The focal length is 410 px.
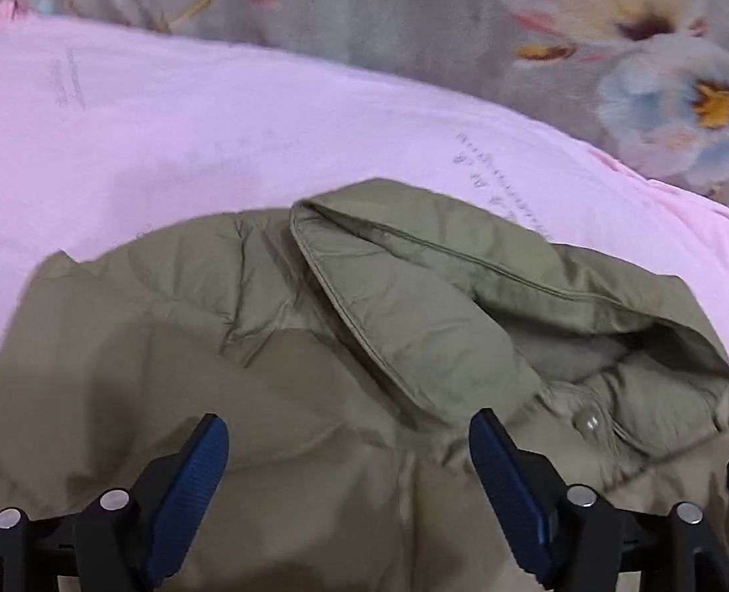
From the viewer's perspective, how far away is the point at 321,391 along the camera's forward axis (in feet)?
0.525

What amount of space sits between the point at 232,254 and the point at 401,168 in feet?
0.436

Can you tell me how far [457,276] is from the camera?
0.185 meters

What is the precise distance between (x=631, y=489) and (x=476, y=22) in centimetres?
35.9

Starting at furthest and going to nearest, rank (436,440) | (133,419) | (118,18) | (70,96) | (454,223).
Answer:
(118,18), (70,96), (454,223), (436,440), (133,419)

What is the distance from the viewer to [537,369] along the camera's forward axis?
190mm

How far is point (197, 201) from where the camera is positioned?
0.225 metres

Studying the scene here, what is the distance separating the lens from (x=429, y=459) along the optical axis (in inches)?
6.06

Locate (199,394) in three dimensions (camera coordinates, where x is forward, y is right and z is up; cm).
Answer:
(13.7, -6.0, -3.6)

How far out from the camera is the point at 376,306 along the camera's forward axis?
16.8 centimetres

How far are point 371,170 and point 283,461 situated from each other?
0.615 ft

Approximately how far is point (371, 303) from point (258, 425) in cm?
6.7

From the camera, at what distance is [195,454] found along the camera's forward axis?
8.6 cm

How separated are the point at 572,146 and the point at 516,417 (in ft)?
1.016

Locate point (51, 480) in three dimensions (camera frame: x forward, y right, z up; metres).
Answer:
(0.096, -0.105, -0.062)

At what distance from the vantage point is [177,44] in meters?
0.301

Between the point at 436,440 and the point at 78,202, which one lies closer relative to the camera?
the point at 436,440

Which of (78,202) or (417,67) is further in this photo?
(417,67)

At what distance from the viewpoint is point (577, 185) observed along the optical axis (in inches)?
11.86

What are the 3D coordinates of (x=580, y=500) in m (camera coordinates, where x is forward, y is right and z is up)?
(0.066, 0.044, -0.041)

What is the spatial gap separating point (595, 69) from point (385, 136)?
227mm

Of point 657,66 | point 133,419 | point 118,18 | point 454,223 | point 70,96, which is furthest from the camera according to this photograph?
point 118,18

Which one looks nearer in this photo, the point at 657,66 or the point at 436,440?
the point at 436,440
